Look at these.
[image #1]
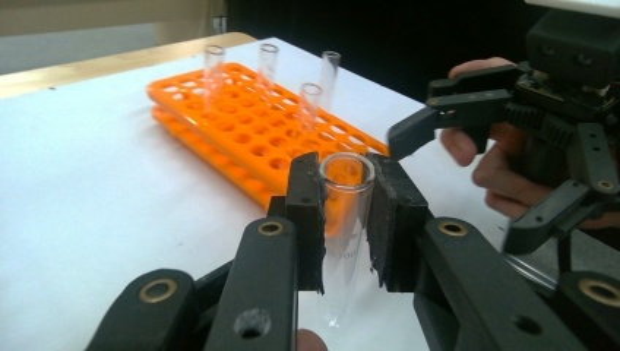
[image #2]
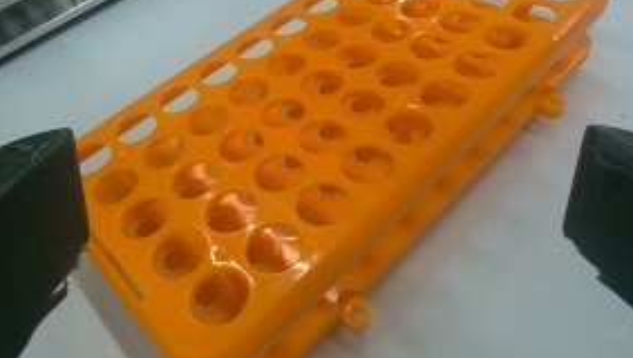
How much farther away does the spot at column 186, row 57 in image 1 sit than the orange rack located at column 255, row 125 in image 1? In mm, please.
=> 240
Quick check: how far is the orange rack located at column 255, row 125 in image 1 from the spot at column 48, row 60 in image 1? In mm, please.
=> 2055
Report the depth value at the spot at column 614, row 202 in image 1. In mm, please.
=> 147
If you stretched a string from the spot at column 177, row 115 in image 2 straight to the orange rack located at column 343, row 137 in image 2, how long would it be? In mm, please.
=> 71
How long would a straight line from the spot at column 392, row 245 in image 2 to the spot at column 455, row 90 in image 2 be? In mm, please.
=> 65
